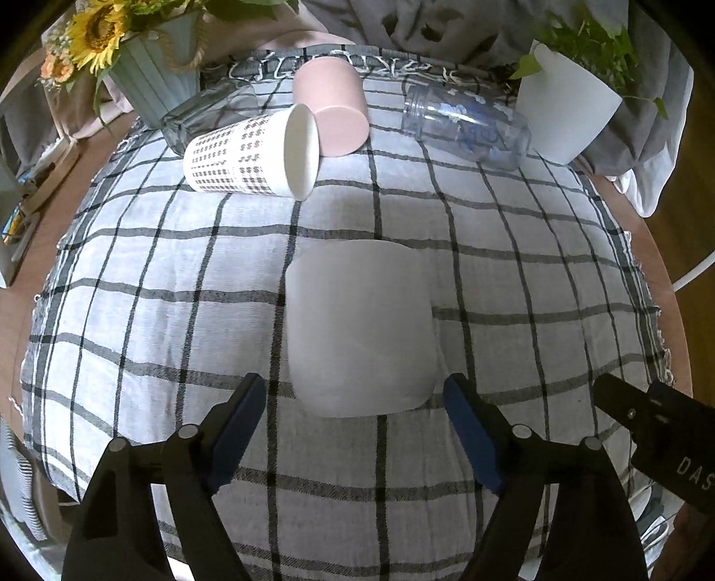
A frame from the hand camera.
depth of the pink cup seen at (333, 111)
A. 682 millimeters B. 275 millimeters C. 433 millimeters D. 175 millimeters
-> D. 175 millimeters
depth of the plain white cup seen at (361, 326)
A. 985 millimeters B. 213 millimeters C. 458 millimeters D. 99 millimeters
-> D. 99 millimeters
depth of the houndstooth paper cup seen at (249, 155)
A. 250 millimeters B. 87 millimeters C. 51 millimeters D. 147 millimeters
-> D. 147 millimeters
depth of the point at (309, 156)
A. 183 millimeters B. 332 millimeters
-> A. 183 millimeters
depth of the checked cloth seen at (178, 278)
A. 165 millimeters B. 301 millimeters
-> A. 165 millimeters
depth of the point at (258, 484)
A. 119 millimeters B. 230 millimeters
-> A. 119 millimeters
